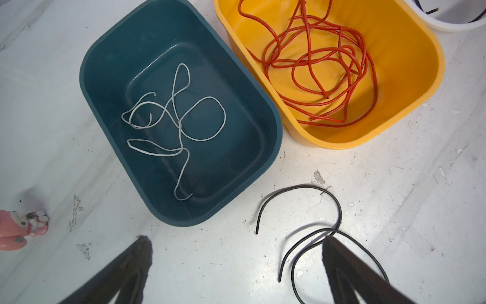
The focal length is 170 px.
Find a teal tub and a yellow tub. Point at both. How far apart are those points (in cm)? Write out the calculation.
Teal tub: at (276, 126), depth ≈ 17.6 cm
Yellow tub: at (410, 52), depth ≈ 18.6 cm
Offset in the image plane ≈ 16.7 cm
Depth offset = 18.6 − 17.6 = 1.0 cm
Total distance = √(offset in the image plane² + depth offset²) = √(16.7² + 1.0²) = 16.7 cm
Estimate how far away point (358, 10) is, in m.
0.214
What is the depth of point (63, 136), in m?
0.273
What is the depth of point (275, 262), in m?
0.214
